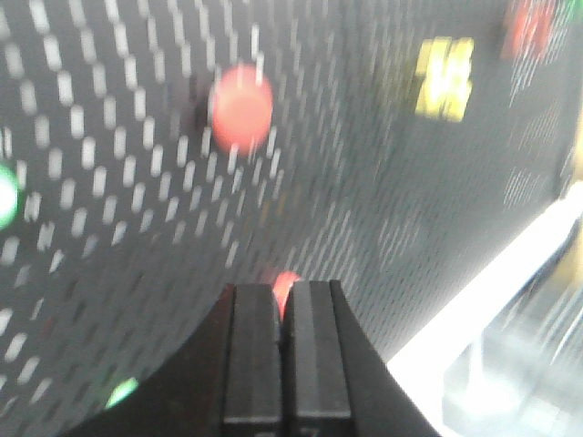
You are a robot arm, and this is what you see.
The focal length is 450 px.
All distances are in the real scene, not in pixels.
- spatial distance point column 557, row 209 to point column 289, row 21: 0.625 m
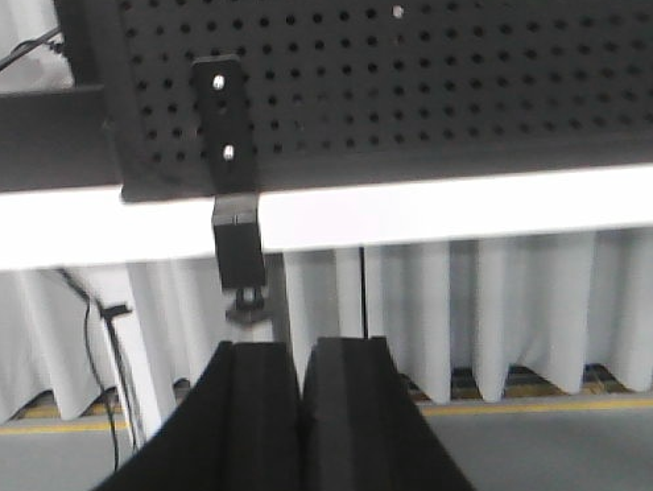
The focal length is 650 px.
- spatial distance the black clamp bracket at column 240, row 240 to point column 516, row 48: 0.212 m
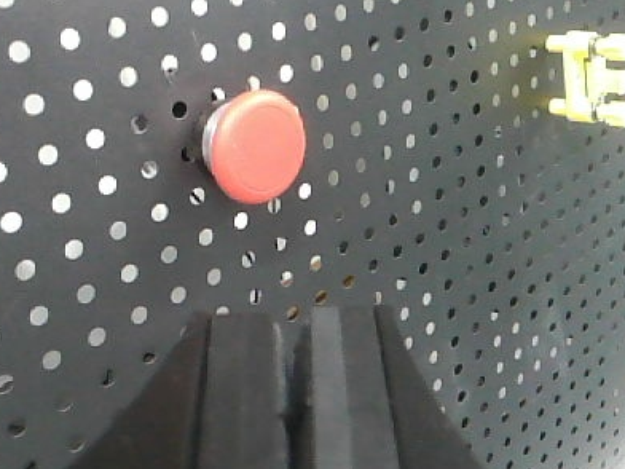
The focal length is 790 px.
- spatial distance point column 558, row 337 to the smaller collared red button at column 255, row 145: 0.282 m
